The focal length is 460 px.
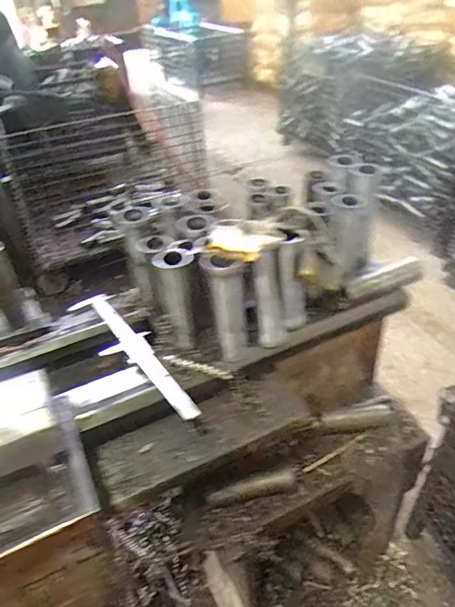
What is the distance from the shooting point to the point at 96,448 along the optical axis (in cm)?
73.5

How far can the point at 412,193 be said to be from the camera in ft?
8.118

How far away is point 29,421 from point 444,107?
245.5cm

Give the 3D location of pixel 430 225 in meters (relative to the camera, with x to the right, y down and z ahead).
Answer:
(1.108, -0.427, 2.537)

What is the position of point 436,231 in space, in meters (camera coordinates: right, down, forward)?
(1.145, -0.395, 2.546)

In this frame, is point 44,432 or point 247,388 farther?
point 247,388

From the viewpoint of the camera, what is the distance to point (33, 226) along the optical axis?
2540 millimetres

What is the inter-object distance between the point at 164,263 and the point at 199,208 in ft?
0.647

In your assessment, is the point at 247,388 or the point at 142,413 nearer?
the point at 142,413

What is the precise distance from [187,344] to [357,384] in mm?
472

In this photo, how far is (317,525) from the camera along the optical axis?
1.280 meters

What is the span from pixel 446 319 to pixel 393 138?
103.4cm

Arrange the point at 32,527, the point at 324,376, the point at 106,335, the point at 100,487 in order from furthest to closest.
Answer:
1. the point at 324,376
2. the point at 106,335
3. the point at 100,487
4. the point at 32,527

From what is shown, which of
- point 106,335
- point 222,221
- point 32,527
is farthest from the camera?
point 106,335

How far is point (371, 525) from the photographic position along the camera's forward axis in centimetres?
126.3

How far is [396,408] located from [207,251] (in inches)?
24.52

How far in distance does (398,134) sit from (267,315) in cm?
206.9

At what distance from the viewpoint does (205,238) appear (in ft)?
2.569

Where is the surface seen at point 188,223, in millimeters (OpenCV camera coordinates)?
(-68, -140, 810)

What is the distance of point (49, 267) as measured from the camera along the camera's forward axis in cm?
235.1

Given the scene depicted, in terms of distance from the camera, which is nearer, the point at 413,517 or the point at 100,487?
the point at 100,487

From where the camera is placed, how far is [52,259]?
2331 mm

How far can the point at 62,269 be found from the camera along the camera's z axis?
237.8cm
